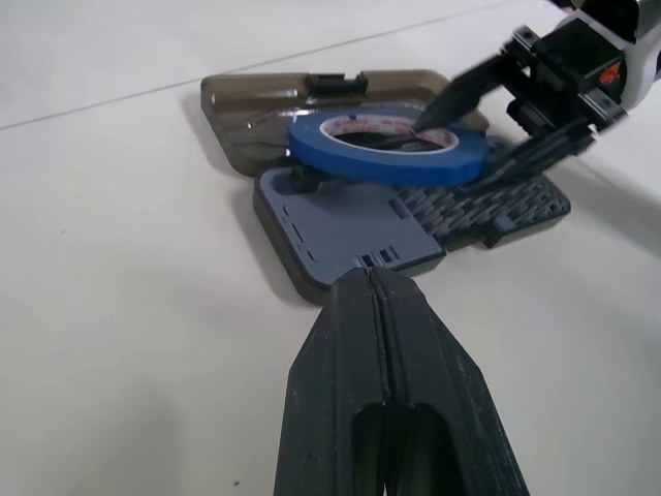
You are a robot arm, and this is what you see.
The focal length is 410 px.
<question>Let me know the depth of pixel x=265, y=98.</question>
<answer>278 mm</answer>
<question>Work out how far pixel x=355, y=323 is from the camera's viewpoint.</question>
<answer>70 mm</answer>
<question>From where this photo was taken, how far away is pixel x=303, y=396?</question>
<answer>62 mm</answer>
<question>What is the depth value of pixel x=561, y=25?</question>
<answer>221 mm</answer>
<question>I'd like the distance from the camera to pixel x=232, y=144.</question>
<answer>237 mm</answer>
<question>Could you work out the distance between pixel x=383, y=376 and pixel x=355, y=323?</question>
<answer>12 mm</answer>
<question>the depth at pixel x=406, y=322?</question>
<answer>71 mm</answer>
